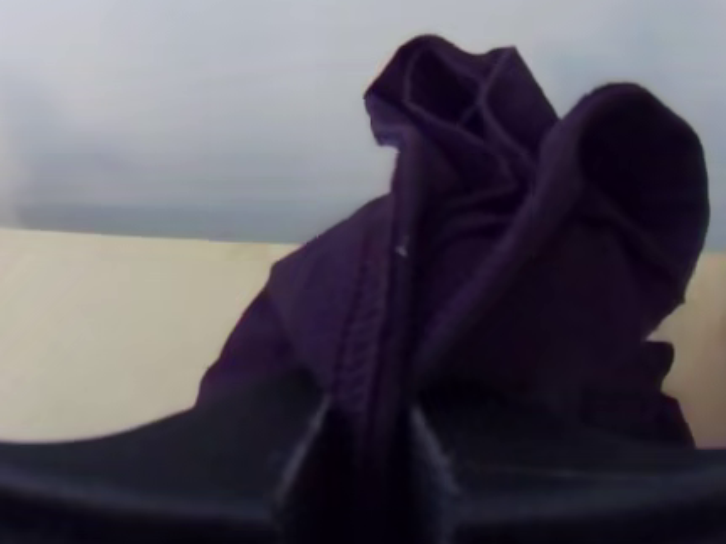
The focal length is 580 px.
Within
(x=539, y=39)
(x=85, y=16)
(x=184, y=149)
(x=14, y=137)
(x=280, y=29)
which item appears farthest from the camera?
(x=14, y=137)

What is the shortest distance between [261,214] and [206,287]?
0.213 m

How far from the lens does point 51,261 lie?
0.575 metres

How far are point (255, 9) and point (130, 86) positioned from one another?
0.205 m

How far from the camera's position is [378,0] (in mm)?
408

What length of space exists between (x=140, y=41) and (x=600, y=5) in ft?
1.400

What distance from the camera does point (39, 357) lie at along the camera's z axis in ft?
1.564

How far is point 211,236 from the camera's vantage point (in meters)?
0.742

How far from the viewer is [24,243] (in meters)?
0.626

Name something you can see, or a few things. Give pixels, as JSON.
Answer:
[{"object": "gathered dark t-shirt", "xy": [558, 270]}]

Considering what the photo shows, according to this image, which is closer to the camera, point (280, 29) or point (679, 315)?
point (679, 315)

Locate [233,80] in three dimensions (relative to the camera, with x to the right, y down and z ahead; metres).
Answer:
(-0.124, -0.181, 0.519)

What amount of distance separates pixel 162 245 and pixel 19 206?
567mm

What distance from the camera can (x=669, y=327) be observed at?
0.318 m

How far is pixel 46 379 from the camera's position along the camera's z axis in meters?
0.456

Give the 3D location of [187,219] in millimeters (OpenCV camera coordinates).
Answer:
(-229, -66, 731)

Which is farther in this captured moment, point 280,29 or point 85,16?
point 85,16

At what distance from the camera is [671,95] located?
1.256 feet
